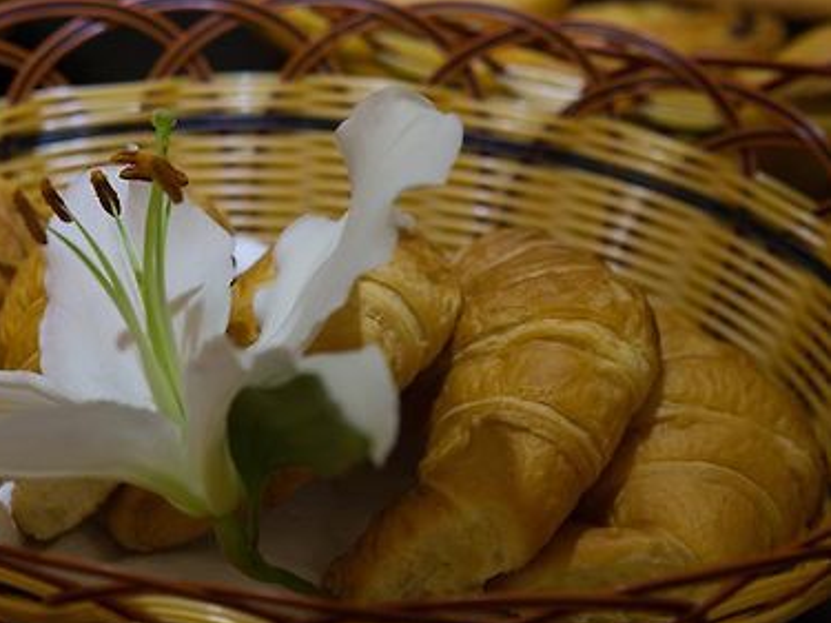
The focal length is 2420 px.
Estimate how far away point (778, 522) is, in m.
0.672
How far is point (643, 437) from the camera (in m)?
0.687
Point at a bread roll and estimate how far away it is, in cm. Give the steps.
Position in the image: (510, 417)
Endpoints: (413, 595), (599, 262)
Apparent size = sqrt((599 - 413)^2 + (595 - 262)^2) = 381 px
Physical size: about 10.4 cm
Depth = focal length * physical size / apparent size = 2420 * 10.4 / 381 = 66.1 cm
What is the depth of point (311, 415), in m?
0.579
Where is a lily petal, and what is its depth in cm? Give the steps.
Position in the image: (371, 218)
Endpoints: (269, 344), (428, 103)
Apparent size = sqrt((428 - 269)^2 + (344 - 103)^2) = 289 px
Physical size: about 7.4 cm
Depth = focal length * physical size / apparent size = 2420 * 7.4 / 289 = 62.0 cm
